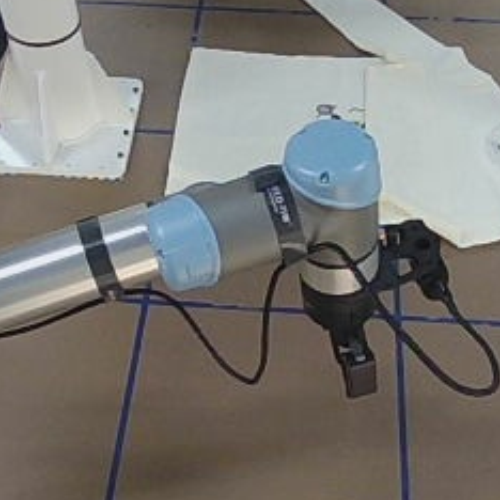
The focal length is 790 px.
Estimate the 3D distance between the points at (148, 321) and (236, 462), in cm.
27.8
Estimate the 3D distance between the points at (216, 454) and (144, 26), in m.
1.007
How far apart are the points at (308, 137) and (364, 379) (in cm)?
26.4
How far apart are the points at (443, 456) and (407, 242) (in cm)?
44.9
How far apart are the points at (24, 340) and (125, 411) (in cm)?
20.9
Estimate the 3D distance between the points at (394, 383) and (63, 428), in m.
0.486
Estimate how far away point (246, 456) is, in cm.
109.8
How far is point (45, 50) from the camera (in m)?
1.285
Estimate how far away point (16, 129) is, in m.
1.457
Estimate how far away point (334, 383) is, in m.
1.166
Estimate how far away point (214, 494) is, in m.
1.065
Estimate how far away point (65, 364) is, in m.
1.182
